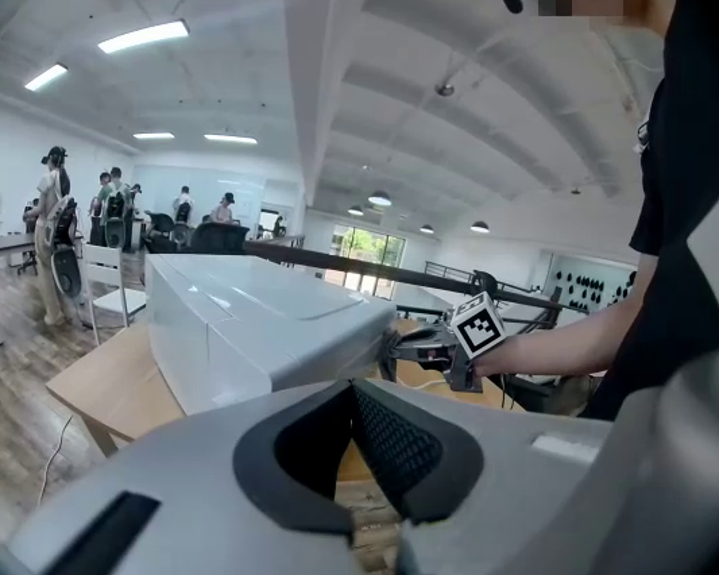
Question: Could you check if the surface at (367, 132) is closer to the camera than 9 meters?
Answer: Yes

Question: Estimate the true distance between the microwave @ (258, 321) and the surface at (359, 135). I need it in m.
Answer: 4.76 meters

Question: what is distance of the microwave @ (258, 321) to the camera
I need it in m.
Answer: 0.20 meters

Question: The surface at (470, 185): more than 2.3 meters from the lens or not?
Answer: Yes

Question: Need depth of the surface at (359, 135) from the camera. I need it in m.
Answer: 3.69 meters

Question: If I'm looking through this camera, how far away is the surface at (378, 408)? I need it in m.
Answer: 0.08 meters

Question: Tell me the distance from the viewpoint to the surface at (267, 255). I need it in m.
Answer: 1.01 meters

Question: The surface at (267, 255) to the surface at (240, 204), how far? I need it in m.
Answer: 4.79 meters

